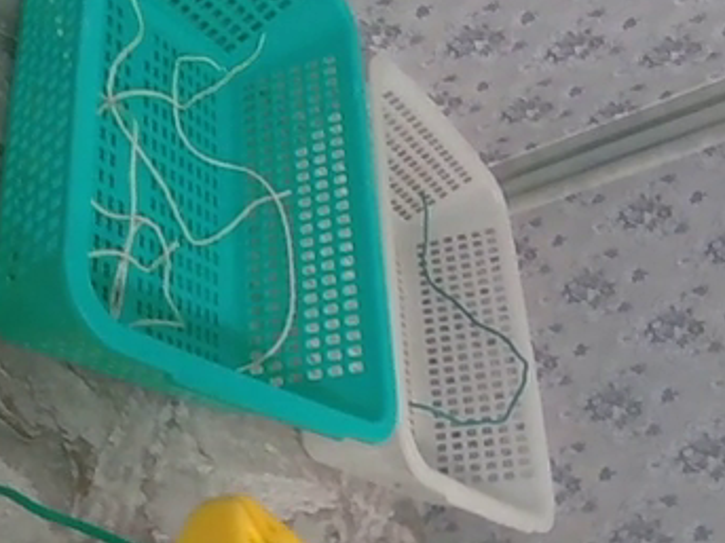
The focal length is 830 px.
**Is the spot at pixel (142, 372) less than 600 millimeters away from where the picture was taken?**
yes

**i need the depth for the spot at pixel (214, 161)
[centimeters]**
roughly 59.1 centimeters

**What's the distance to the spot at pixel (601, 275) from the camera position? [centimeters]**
roughly 81.2 centimeters

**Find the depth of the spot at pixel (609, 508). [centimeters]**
roughly 73.0 centimeters

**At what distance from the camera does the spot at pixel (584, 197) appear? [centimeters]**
roughly 85.0 centimeters

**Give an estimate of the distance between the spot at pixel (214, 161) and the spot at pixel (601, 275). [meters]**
roughly 0.406 meters

